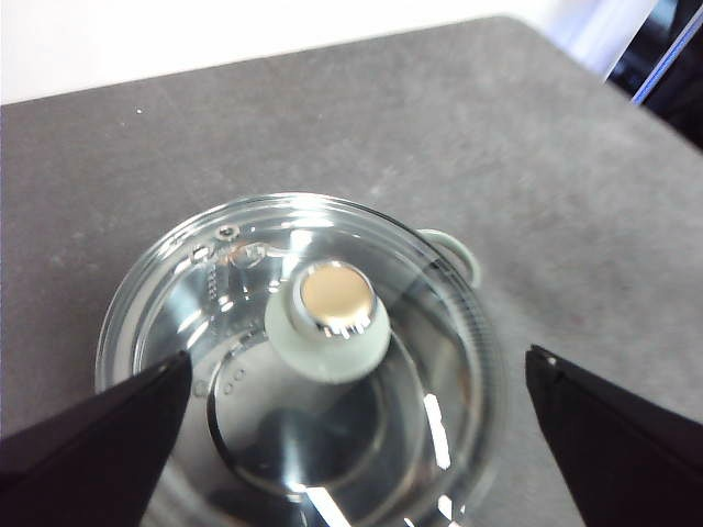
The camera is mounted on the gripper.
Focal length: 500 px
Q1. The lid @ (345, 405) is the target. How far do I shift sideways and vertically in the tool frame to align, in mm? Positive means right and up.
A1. [-11, -175]

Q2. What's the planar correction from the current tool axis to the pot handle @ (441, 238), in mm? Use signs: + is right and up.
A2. [66, -50]

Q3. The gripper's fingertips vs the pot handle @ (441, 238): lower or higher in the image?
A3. lower

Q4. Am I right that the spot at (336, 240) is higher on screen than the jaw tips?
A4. yes

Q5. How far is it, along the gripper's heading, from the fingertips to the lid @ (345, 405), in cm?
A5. 22.1

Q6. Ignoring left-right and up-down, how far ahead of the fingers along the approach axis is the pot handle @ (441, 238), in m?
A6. 0.272

